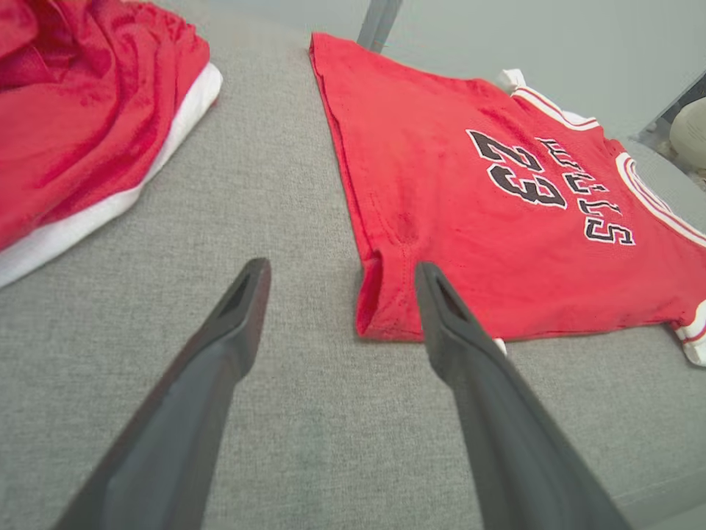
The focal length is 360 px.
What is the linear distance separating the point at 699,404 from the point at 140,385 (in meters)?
0.370

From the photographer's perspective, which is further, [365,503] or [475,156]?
[475,156]

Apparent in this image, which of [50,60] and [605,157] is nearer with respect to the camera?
[50,60]

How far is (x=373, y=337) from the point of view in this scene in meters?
0.180

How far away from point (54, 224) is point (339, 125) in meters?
0.190

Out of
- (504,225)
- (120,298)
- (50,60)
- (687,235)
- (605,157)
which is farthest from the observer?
(605,157)

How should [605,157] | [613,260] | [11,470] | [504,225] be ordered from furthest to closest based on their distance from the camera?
[605,157] > [613,260] > [504,225] > [11,470]

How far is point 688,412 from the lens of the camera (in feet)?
0.864

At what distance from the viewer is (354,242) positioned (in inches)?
8.37

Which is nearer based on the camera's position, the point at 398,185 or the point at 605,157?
the point at 398,185

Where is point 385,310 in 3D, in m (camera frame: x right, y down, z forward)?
(0.015, 0.022, 0.174)

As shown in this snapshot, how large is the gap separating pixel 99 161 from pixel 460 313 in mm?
165

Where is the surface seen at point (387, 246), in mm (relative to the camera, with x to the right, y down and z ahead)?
(18, -10, 192)

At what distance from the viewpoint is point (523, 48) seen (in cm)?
78.0

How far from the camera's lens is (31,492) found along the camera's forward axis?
11.0 cm

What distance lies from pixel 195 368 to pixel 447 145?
28.6cm

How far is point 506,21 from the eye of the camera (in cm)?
72.3

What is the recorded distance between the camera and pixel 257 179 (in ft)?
0.684

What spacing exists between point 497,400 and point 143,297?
5.73 inches

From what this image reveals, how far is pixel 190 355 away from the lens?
7.2 cm

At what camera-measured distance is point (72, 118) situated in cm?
16.9

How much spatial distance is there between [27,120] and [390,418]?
0.746 feet

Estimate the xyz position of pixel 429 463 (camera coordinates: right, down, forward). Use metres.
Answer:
(0.035, 0.093, 0.172)
